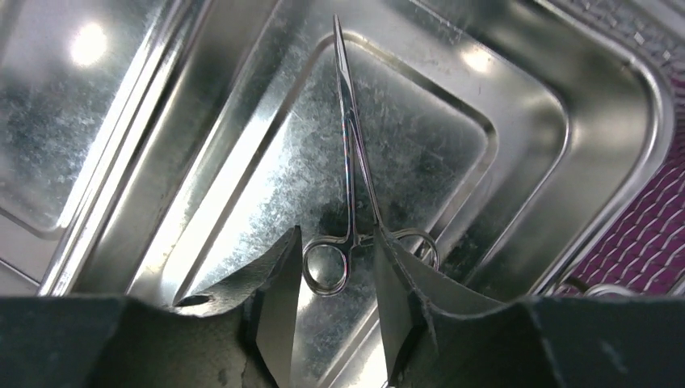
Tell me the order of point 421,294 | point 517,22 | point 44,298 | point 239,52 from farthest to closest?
point 239,52
point 517,22
point 421,294
point 44,298

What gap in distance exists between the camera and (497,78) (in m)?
0.150

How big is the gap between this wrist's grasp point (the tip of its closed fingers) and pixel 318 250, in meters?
0.027

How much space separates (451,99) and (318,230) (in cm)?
8.6

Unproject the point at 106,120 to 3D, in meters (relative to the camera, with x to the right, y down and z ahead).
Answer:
(-0.115, -0.037, 0.170)

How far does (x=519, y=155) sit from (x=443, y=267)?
6.3 cm

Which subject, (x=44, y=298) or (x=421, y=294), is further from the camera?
(x=421, y=294)

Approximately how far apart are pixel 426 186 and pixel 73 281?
153mm

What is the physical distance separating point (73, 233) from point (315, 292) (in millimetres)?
105

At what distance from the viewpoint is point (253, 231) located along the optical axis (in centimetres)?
17.3

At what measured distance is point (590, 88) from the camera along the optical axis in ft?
0.418

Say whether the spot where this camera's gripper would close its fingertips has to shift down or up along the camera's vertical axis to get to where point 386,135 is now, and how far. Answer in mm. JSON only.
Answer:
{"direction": "up", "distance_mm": 44}

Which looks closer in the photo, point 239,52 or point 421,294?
point 421,294

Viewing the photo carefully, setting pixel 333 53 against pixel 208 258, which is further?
pixel 208 258

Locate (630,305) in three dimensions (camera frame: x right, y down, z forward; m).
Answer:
(0.028, 0.011, 0.034)

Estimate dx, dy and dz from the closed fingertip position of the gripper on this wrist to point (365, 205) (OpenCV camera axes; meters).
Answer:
(0.013, -0.012, 0.017)

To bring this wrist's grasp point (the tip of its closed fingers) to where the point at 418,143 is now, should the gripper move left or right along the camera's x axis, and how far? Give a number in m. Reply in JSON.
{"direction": "right", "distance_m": 0.037}

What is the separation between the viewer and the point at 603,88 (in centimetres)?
12.3

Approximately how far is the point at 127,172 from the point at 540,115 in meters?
0.169

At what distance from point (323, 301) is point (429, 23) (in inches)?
5.47

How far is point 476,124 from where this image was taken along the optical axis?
15.7cm

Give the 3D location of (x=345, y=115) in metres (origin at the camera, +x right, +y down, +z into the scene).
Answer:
(0.002, -0.036, 0.160)

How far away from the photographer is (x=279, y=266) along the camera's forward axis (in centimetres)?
9.9

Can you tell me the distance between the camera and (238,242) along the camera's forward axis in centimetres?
17.5

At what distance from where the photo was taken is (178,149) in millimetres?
148

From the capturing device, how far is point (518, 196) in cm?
16.0

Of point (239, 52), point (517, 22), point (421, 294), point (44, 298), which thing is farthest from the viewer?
point (239, 52)
